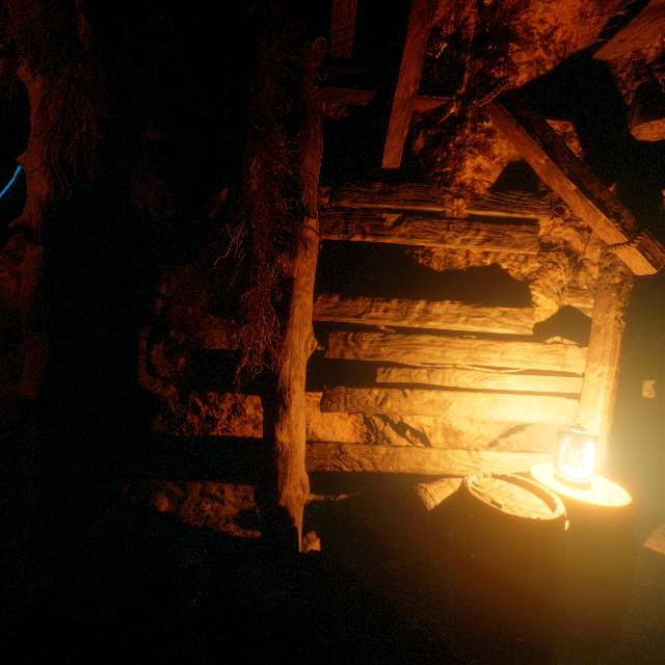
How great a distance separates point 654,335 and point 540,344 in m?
1.30

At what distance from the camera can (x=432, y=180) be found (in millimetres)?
2811

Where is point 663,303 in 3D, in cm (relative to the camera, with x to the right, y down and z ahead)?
(314, -27, 315)

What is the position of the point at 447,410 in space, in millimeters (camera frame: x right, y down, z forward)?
(1029, 703, 2979)

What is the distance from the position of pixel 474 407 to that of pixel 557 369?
2.71 ft

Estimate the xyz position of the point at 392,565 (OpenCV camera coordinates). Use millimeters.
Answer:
(497, 1940, 2766)

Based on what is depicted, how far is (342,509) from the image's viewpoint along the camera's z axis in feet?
11.2

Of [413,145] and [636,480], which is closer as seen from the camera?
[413,145]

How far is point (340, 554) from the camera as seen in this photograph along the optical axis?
2977 millimetres

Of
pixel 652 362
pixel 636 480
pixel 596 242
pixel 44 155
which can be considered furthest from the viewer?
pixel 636 480

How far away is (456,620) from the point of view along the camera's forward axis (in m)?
2.23

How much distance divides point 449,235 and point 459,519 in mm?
2181

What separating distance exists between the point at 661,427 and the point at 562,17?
387 centimetres

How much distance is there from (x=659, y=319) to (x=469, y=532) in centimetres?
286

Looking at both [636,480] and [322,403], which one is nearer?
[322,403]

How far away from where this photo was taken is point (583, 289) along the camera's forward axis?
10.2ft

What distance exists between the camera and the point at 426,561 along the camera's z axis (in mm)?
2734

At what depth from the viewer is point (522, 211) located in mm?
2852

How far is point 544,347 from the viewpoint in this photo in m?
2.96

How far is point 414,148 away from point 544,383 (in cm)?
238

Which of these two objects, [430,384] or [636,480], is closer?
[430,384]

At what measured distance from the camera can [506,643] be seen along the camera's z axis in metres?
1.98

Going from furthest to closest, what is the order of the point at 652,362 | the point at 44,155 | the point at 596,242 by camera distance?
the point at 652,362
the point at 596,242
the point at 44,155
